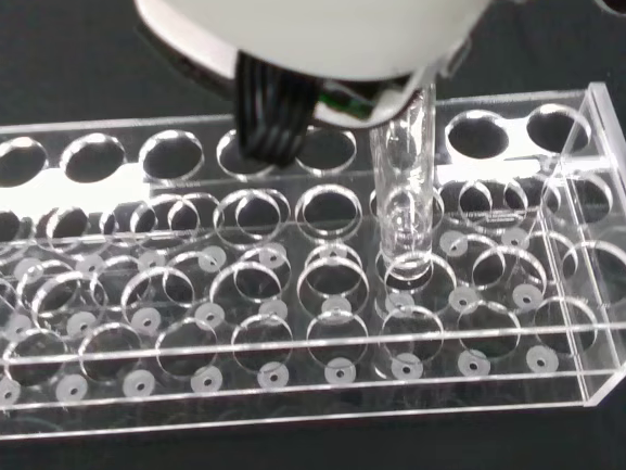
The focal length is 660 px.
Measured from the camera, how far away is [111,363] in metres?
0.24

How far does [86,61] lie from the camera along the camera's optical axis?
0.33 metres

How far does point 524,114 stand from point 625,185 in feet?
0.12

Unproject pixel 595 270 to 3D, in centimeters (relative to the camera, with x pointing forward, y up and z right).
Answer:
(19.5, -1.1, 8.3)

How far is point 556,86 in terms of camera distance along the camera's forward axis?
307 millimetres

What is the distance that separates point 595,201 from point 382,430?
10.3cm

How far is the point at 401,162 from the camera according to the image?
0.18 m

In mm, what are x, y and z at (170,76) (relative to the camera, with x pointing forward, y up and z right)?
(323, 77, -68)

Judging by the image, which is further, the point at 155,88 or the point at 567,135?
the point at 155,88

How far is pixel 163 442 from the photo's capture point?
9.12 inches

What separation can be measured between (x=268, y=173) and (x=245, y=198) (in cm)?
1.1

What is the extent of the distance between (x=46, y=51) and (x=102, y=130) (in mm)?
155

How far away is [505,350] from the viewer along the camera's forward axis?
231mm

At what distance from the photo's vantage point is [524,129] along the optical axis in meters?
0.20

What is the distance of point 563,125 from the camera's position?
0.21 metres

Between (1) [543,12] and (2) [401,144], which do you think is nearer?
(2) [401,144]

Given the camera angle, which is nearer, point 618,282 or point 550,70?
point 618,282
